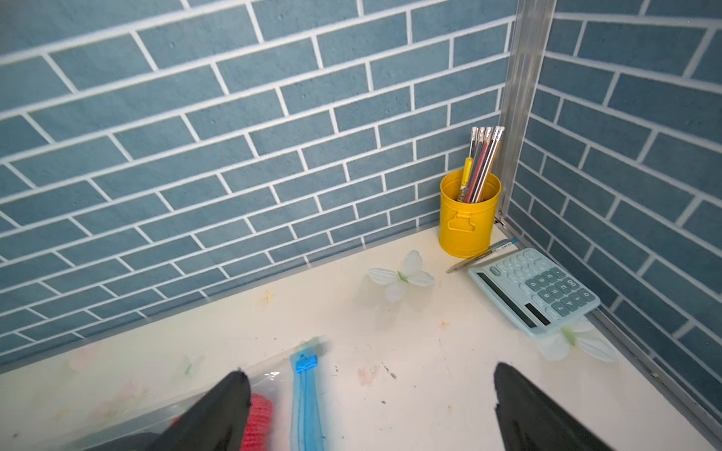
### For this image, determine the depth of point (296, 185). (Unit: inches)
17.1 in.

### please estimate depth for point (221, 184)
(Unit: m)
0.403 m.

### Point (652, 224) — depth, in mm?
306 mm.

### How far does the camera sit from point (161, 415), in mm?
367 mm.

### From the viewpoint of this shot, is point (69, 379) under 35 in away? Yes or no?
Yes.

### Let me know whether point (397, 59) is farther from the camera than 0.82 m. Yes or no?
No.

